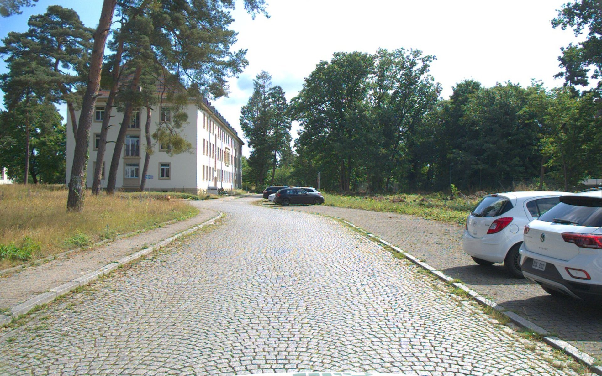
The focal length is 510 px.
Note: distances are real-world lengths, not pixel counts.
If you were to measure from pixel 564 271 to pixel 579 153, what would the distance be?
177 ft

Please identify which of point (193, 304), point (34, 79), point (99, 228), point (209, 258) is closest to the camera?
point (193, 304)

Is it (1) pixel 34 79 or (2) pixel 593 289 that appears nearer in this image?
(2) pixel 593 289

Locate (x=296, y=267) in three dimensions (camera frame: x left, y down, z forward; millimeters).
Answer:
(194, 1541, 9959)

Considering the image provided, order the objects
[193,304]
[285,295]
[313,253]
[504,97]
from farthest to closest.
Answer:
[504,97]
[313,253]
[285,295]
[193,304]

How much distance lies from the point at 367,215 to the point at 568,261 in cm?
2312

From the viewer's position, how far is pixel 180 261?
10634mm

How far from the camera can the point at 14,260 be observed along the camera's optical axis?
9.20 meters

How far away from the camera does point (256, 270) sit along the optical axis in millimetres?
9396

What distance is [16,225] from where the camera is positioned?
12860 millimetres

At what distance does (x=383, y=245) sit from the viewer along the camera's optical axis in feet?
46.8

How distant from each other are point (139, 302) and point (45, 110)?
81.4 meters

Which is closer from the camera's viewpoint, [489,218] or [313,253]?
[489,218]

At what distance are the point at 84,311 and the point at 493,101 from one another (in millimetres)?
75627

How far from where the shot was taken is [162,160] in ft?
216

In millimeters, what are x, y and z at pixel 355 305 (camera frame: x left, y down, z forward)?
(-665, 1551, 6859)

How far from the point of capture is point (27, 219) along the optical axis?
14.6 m

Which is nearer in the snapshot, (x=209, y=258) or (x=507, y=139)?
(x=209, y=258)

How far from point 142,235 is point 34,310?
951 cm

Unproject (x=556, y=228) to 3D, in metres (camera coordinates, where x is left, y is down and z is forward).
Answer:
(-3.27, 0.55, 6.62)

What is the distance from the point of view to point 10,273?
27.4 feet

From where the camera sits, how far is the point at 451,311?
6572 millimetres

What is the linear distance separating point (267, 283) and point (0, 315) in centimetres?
374
